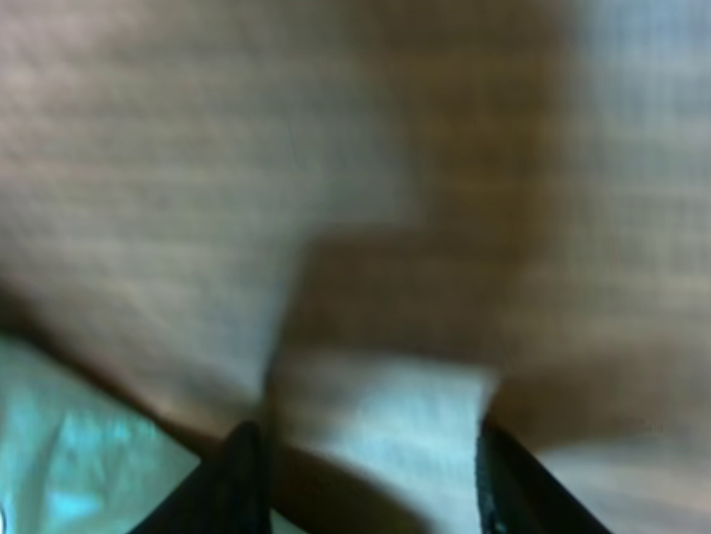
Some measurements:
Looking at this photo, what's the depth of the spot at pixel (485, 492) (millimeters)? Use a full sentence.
Looking through the camera, the spot at pixel (485, 492) is about 87 millimeters away.

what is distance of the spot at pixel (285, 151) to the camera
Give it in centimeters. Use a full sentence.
The spot at pixel (285, 151) sits 8.1 centimeters from the camera.

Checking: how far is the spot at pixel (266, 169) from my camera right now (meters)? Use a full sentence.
The range from the camera to the spot at pixel (266, 169) is 0.083 meters.

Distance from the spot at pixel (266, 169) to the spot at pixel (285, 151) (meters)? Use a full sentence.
The spot at pixel (285, 151) and the spot at pixel (266, 169) are 0.004 meters apart.

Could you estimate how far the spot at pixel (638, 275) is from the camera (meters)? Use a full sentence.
The camera sees the spot at pixel (638, 275) at a depth of 0.077 meters.

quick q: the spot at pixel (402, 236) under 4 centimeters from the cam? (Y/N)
N

